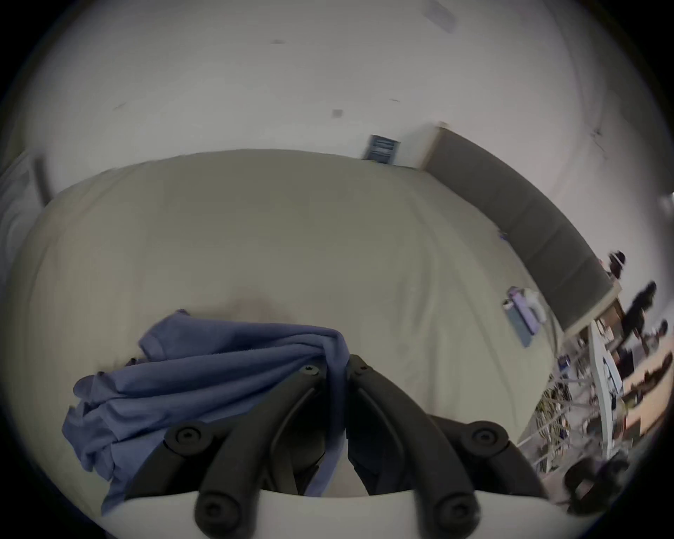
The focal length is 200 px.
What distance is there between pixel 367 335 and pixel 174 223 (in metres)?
0.41

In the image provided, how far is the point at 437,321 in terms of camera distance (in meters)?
0.32

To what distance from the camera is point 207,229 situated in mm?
321

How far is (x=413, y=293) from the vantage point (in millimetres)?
349

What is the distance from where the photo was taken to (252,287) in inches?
10.67

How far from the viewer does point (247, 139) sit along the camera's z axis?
25.92 inches

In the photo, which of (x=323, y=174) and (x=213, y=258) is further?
(x=323, y=174)

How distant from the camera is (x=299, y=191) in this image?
0.49 meters

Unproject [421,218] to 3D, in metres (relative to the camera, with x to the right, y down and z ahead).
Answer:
(0.257, -0.159, 0.566)

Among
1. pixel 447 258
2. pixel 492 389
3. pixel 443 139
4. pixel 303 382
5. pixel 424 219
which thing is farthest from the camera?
pixel 443 139

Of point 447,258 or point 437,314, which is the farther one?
point 447,258

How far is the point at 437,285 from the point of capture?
1.260 feet

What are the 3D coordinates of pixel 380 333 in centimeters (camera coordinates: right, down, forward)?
(6.3, 9.3, 27.8)

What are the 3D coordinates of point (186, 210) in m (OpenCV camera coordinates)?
(-0.329, -0.132, 0.342)

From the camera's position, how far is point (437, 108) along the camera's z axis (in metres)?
0.85

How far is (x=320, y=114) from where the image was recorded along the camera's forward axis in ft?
2.33

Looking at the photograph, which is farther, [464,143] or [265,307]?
[464,143]

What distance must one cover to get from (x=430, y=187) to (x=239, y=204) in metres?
0.80

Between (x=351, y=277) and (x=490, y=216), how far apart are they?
2.282ft

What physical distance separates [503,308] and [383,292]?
0.38 metres

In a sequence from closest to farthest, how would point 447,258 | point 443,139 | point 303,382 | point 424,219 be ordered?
point 303,382, point 447,258, point 424,219, point 443,139

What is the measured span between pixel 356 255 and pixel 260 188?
30.6 cm

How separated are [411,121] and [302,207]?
0.98 meters
